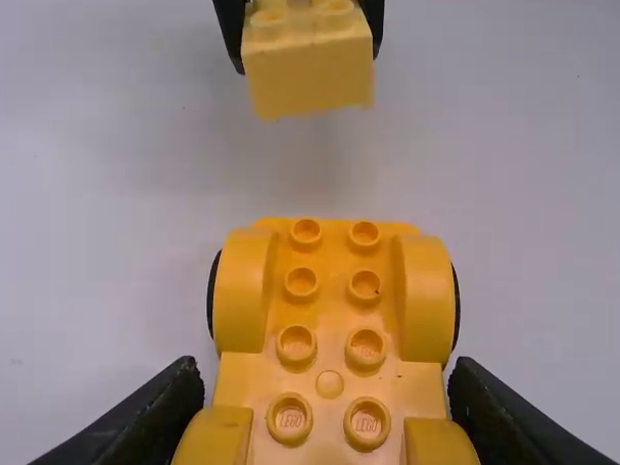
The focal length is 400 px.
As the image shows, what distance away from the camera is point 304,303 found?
0.097 m

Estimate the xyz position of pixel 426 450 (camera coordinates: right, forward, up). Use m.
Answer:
(0.021, 0.072, -0.040)

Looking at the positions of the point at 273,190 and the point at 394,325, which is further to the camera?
the point at 273,190

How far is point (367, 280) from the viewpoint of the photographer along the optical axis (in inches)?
3.96

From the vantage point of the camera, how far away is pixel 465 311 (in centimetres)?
12.2

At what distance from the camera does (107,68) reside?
0.208 m

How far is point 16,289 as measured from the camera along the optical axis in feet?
0.424

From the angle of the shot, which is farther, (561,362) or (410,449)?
(561,362)

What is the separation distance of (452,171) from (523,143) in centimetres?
3.8

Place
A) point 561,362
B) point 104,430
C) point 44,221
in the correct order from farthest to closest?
1. point 44,221
2. point 561,362
3. point 104,430

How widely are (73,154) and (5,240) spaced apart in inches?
1.76

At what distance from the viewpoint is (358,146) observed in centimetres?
16.9

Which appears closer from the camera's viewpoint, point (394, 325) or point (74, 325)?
point (394, 325)

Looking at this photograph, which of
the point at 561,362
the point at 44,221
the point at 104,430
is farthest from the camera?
the point at 44,221

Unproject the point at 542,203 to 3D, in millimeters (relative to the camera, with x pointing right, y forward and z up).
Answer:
(88, 148, 11)

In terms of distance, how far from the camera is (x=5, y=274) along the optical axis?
0.133m

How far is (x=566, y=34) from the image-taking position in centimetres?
22.8

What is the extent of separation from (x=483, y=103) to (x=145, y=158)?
15.5cm

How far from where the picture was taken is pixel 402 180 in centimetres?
15.6

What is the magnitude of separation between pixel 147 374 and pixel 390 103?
0.151 meters

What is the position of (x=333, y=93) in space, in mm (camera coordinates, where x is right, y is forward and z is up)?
(6, 106, 37)

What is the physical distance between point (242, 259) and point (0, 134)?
6.00 inches

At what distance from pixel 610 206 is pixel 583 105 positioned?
0.066m
